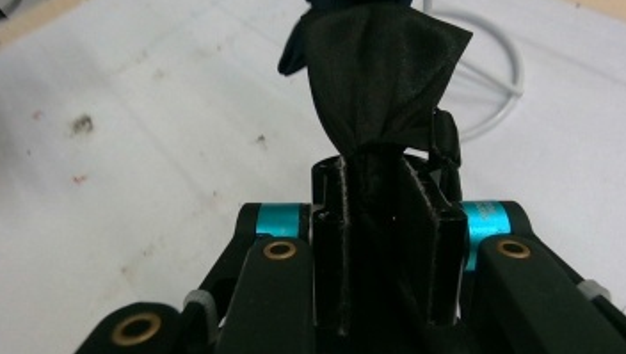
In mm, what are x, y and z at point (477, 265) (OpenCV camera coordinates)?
(31, 17, 72)

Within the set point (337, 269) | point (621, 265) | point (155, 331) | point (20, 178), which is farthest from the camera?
point (20, 178)

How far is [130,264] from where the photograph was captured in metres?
0.243

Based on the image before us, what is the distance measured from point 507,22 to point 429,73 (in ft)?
0.740

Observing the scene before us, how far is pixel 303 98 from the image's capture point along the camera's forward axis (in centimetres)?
28.7

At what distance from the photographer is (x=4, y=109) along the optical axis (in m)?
0.351

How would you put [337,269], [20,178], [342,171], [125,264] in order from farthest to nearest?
[20,178]
[125,264]
[342,171]
[337,269]

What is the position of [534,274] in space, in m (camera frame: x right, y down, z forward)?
(0.036, 0.016, 0.062)

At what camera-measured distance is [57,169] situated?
0.979 feet

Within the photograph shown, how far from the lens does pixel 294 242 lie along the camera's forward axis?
7.2 centimetres

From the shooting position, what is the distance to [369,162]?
0.371 ft

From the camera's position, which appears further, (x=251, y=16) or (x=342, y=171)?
(x=251, y=16)

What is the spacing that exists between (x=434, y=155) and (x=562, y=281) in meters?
0.052

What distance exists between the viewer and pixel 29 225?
276 mm

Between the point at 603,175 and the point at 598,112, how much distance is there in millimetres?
47

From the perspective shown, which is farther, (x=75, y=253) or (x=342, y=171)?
(x=75, y=253)

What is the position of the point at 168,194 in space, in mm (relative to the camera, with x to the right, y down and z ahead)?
(-97, 12, 265)

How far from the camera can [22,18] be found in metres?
0.464

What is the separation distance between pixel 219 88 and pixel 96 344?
0.277 m

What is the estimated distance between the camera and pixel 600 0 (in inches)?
11.52

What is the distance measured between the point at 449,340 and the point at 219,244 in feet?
0.572

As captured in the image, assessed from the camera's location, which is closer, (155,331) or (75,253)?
(155,331)
